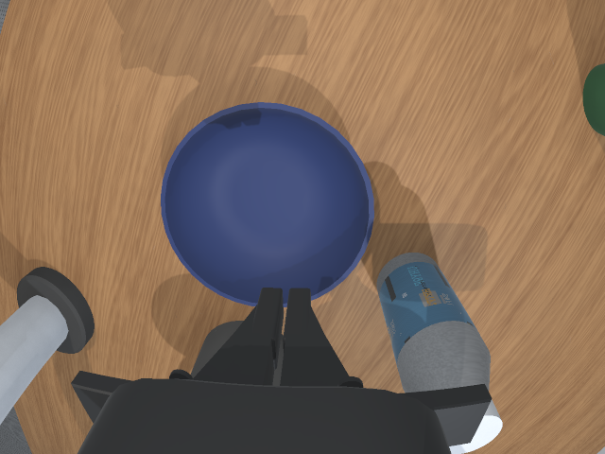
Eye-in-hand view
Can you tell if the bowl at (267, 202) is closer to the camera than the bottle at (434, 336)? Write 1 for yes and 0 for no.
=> 0
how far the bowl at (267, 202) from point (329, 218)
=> Straight-line distance, the bowl at (267, 202) to point (329, 218): 4.2 centimeters.
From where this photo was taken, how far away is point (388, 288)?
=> In camera coordinates, point (388, 288) has a depth of 21.9 centimeters.
